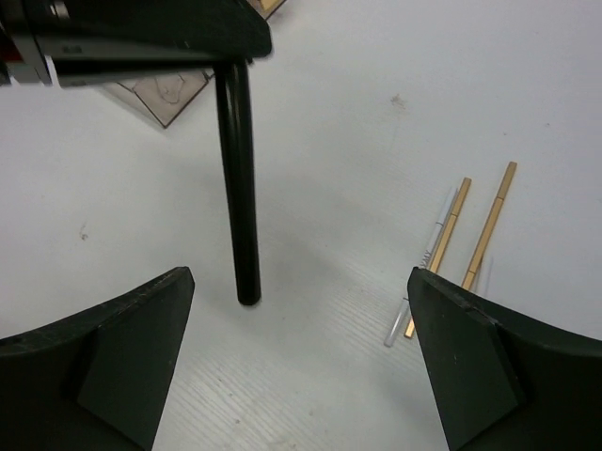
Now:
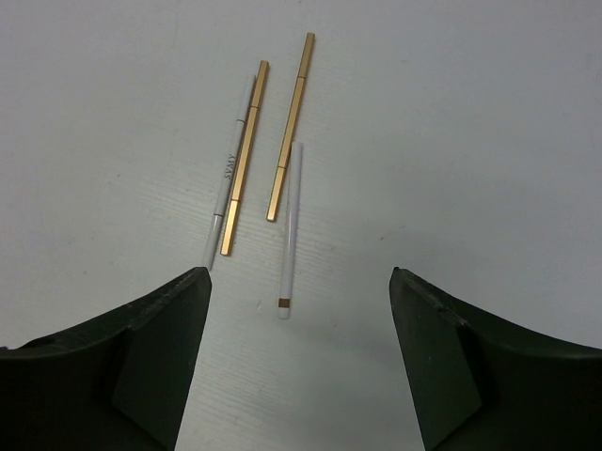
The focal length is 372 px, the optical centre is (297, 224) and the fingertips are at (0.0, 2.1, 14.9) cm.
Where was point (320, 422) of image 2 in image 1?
out of view
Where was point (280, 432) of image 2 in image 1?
out of view
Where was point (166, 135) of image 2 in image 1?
[372, 222]
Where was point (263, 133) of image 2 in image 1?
[458, 239]
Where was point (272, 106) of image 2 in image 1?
[469, 218]
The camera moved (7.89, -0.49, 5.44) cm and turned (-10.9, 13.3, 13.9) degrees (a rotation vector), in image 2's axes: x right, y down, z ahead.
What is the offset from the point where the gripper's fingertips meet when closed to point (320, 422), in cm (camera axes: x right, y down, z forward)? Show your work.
Same point in image 1: out of view, so can't triangulate
Depth by eye ≈ 24.2 cm
Right of the camera = (x - centre x) · depth / focal length = (320 - 297) · 24.2 / 372 = 1.5 cm
Down from the camera = (y - centre y) · depth / focal length = (422 - 224) · 24.2 / 372 = 12.9 cm
Offset = (right, down, depth) - fingertips = (1.5, 12.9, 24.2) - (0.0, 2.1, 14.9) = (1.5, 10.8, 9.3) cm
If I closed now, would that point be between the fingertips? no
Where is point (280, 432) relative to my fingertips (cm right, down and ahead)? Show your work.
Same point in image 1: out of view, so can't triangulate
Depth by eye ≈ 24.1 cm
Right of the camera ≈ -1.1 cm
Down from the camera ≈ 13.7 cm
Offset = (right, down, depth) - fingertips = (-1.1, 13.7, 24.1) - (0.0, 2.1, 14.9) = (-1.1, 11.6, 9.2) cm
If I closed now, would that point be between the fingertips? no
